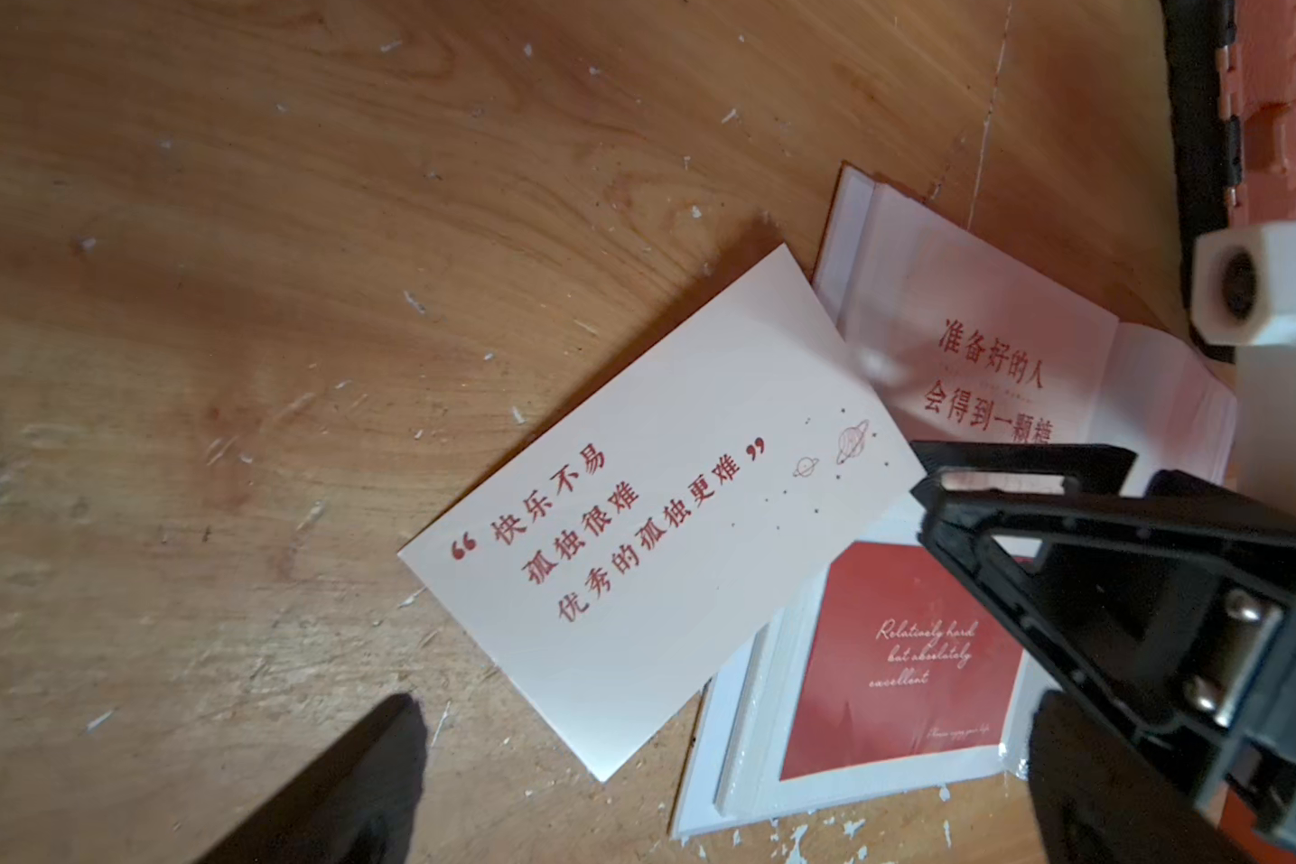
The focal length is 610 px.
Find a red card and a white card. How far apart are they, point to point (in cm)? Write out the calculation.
Red card: at (910, 671), depth ~ 27.4 cm
White card: at (603, 591), depth ~ 19.6 cm
Gap across the image ~ 13.6 cm
Depth gap = 27.4 - 19.6 = 7.8 cm
Distance = sqrt(gap across the image**2 + depth gap**2) = sqrt(13.6**2 + 7.8**2) = 15.7 cm
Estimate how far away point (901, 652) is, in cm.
26.9
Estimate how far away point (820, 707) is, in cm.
24.8
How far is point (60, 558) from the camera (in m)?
0.128
